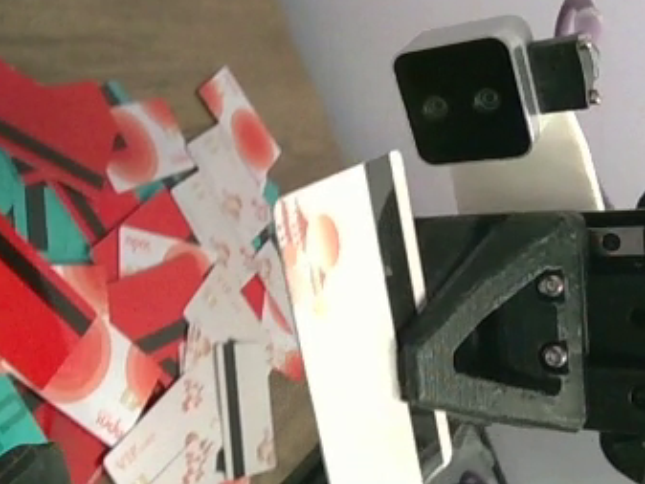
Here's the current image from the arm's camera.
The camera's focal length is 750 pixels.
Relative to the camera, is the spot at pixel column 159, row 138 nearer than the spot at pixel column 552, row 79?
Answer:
No.
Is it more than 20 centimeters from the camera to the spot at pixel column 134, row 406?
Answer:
Yes.
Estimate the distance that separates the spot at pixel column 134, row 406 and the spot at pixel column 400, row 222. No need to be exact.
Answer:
About 29 centimeters.
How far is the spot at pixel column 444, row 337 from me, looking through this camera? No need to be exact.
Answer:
About 18 centimeters.
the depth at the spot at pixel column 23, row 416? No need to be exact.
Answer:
About 38 centimeters.
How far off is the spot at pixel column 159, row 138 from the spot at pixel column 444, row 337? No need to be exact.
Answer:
About 38 centimeters.
